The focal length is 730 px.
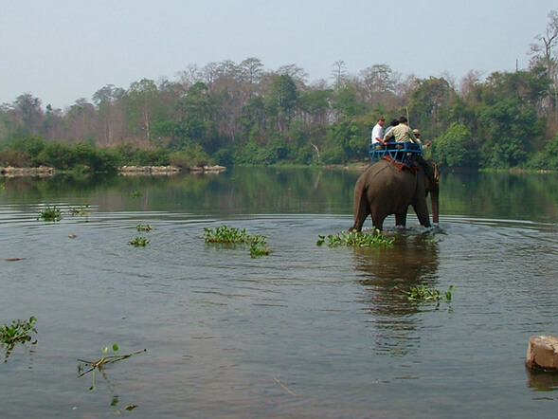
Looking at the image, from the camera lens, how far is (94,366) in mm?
7785

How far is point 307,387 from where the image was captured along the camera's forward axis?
7187 mm

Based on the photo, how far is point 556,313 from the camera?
9.85 m

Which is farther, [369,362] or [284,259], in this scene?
[284,259]

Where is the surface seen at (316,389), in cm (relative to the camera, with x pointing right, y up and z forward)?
(37, -175, 715)

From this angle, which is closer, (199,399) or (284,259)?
(199,399)

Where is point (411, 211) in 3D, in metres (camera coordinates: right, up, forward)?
(4.75, -0.09, 26.13)

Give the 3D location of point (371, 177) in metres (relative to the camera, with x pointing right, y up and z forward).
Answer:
(2.13, 0.73, 16.78)

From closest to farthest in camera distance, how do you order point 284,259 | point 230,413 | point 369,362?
point 230,413, point 369,362, point 284,259

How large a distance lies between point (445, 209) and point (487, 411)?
66.9ft

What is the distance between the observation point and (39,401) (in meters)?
6.93

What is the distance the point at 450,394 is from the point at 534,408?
2.53ft

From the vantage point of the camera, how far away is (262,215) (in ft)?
78.0

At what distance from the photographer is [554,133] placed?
77.7 m

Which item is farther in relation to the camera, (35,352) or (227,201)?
(227,201)

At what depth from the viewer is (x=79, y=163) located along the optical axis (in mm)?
62557

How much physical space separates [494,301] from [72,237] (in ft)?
34.5

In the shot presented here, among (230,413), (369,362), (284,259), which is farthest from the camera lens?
(284,259)

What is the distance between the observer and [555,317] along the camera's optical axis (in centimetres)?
965

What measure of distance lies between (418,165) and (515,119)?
62661 mm

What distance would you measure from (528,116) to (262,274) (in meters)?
68.8

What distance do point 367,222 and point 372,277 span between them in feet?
27.3

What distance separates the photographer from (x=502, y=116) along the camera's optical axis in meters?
75.9
